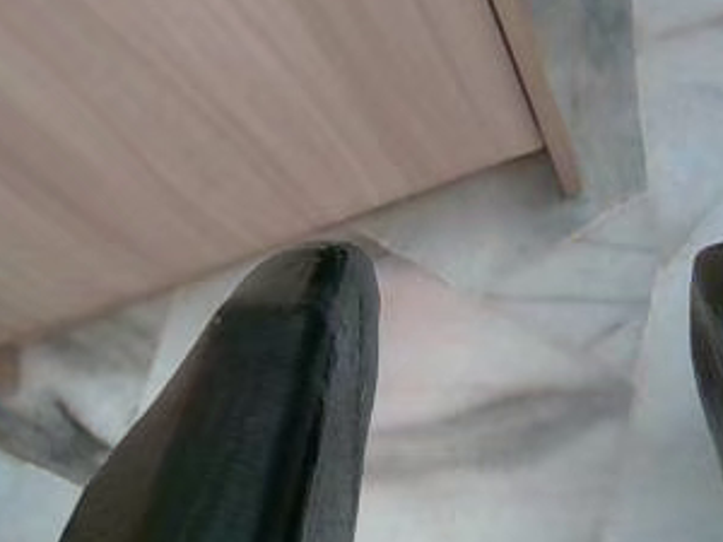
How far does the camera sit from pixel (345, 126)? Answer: 25.8 inches.
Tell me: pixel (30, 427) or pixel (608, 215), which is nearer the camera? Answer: Pixel (608, 215).
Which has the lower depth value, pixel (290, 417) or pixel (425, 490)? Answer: Pixel (290, 417).
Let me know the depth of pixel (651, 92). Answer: 31.7 inches.
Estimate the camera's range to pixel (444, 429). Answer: 30.0 inches.
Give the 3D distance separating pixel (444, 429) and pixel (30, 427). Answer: 14.8 inches.
